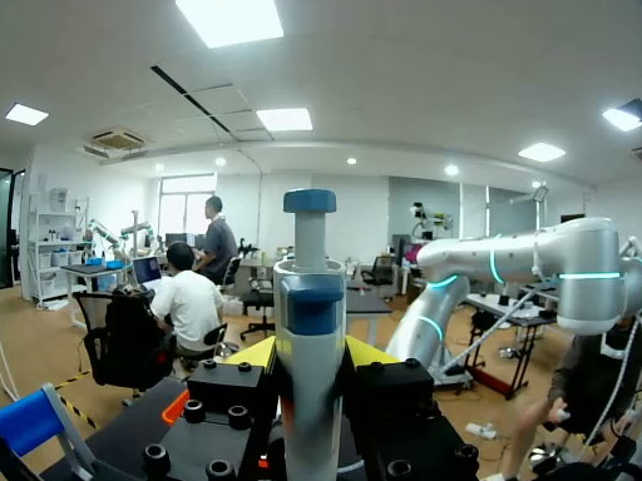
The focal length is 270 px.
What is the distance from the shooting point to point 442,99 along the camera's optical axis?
2.22 metres

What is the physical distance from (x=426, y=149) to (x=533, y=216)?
4.10m

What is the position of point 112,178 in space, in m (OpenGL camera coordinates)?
(-4.302, 1.294, -4.156)

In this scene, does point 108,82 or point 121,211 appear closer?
point 108,82

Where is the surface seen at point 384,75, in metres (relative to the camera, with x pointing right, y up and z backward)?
(0.571, 1.440, -1.967)

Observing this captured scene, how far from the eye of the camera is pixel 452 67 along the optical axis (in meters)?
1.64

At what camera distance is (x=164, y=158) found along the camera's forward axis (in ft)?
13.05

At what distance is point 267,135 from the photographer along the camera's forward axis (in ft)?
11.68

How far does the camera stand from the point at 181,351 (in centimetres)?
152.6

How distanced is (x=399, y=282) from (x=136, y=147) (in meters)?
5.32

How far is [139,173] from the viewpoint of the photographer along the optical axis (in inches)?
189.05

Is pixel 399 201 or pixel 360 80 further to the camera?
pixel 399 201

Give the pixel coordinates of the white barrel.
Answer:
(309, 365)

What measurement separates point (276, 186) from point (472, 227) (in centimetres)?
438.0

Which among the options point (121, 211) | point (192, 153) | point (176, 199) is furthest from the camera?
point (176, 199)

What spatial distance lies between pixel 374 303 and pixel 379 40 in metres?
1.98

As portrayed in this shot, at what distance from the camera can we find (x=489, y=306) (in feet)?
6.33

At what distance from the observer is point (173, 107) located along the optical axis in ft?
7.86
